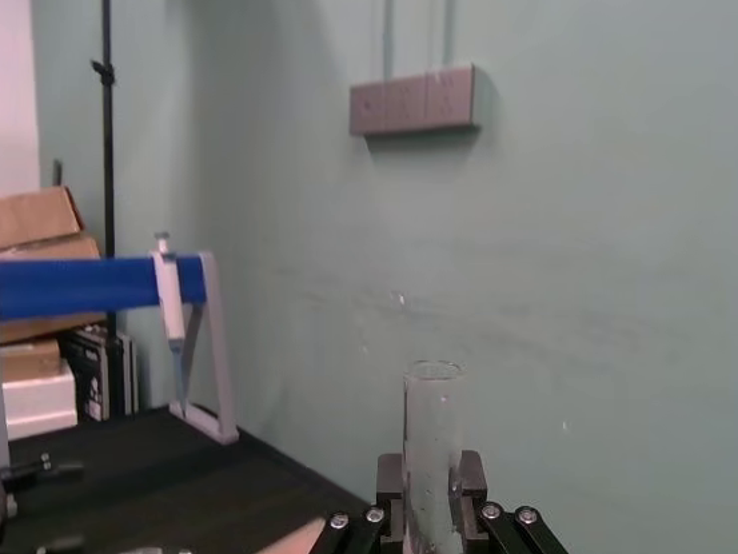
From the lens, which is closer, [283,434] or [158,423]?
[158,423]

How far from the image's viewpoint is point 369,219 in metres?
0.997

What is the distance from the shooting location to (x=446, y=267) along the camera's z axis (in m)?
0.874

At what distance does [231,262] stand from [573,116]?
917mm

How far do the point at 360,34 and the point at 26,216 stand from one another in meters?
1.281

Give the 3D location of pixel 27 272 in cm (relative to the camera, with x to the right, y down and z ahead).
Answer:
(-39.6, -0.4, 62.7)

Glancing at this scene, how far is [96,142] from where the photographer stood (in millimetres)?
1977

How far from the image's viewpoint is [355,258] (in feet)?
3.371

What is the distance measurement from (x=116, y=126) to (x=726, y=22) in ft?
5.804

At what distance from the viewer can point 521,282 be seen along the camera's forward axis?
30.60 inches

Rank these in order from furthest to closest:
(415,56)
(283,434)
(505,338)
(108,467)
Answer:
(283,434)
(415,56)
(505,338)
(108,467)

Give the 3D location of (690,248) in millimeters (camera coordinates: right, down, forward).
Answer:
(389, -34, 613)

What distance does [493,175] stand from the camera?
2.628ft

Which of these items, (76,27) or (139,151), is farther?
(76,27)

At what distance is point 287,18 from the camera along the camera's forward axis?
3.718 ft

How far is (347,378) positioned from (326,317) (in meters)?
0.135

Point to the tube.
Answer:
(434, 443)

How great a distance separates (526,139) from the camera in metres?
0.759
